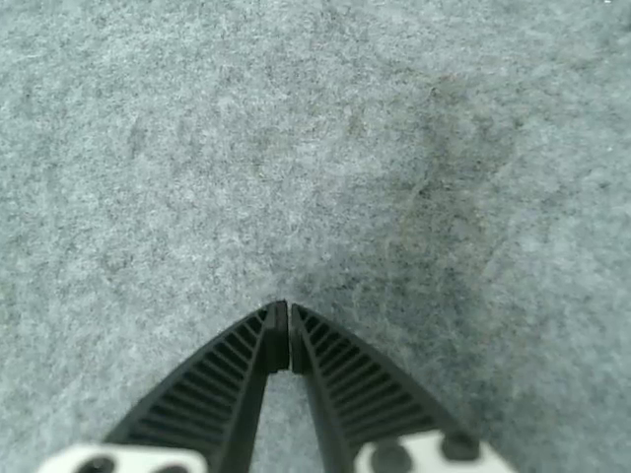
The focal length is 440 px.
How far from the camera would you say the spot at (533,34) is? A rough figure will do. 18 centimeters
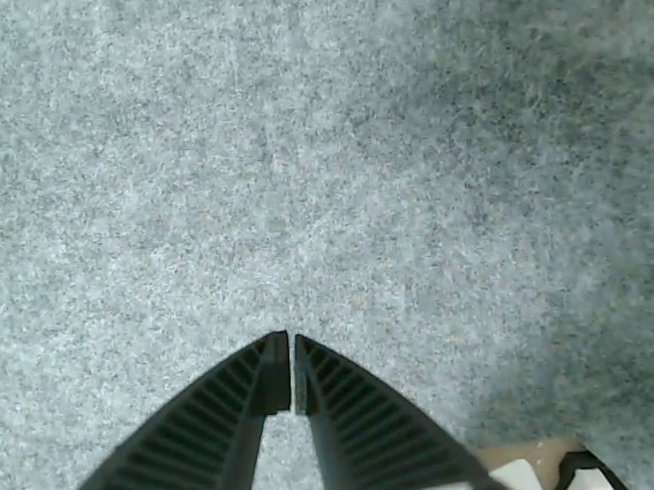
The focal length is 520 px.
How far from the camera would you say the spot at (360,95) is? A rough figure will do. 22 centimeters
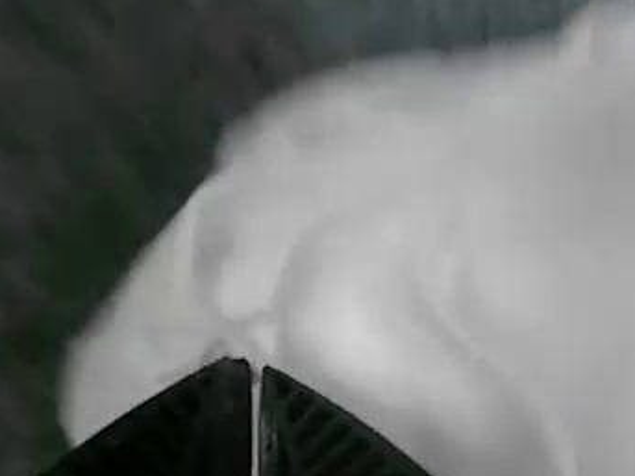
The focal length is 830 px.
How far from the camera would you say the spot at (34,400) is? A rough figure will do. 16 centimeters
